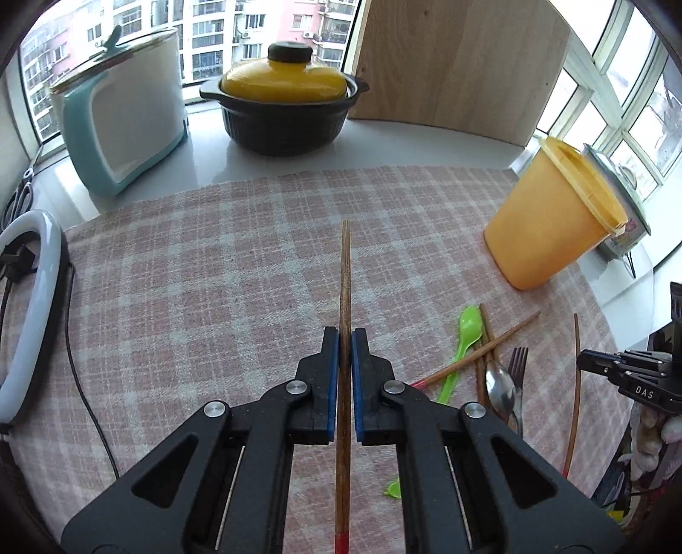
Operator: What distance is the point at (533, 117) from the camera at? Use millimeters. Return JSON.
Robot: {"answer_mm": 457}
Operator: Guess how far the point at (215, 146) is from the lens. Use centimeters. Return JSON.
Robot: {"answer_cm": 26.9}
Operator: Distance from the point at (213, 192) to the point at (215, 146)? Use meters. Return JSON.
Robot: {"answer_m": 0.089}
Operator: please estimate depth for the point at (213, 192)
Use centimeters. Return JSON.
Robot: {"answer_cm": 22.8}
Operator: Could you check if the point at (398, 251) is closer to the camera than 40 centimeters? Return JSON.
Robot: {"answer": true}
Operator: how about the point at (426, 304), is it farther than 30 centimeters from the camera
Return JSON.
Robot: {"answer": false}
